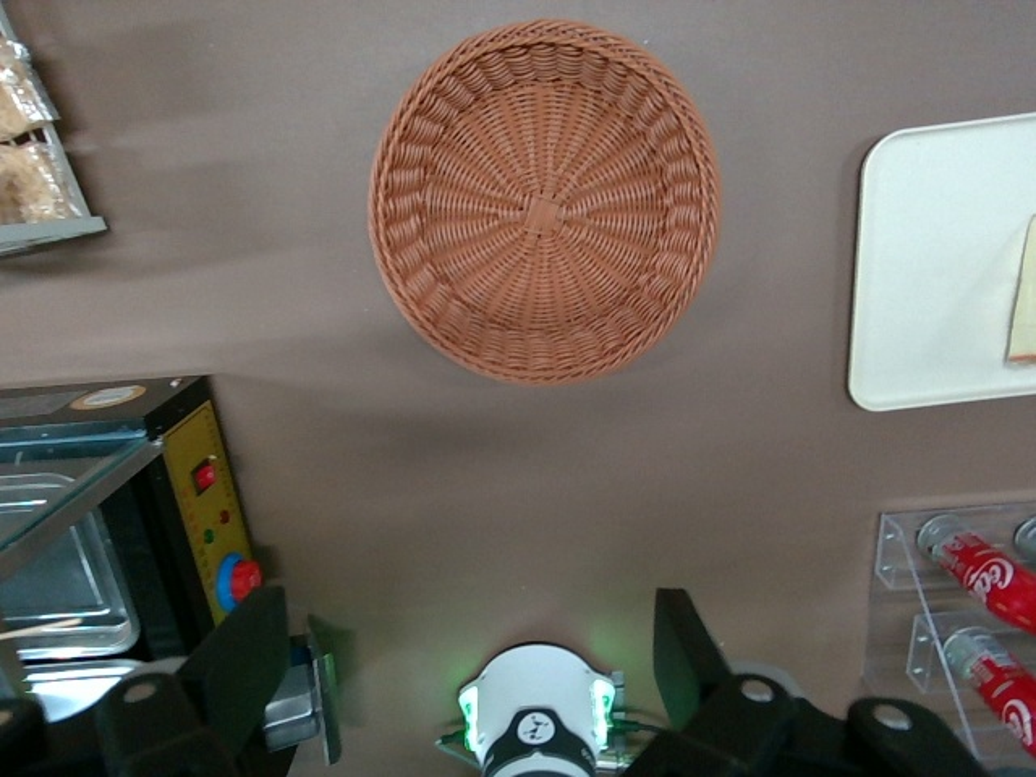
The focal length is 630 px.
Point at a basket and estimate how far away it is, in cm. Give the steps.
Location: (544, 178)
Edges: (369, 201), (717, 201)
Size in the image = 717 - 369 = 348 px
True size ≈ 28.8 cm
Depth = focal length * true size / size in the image = 630 * 28.8 / 348 = 52.1 cm
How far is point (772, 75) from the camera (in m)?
0.53
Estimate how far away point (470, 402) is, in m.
0.64
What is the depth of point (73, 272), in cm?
59.1
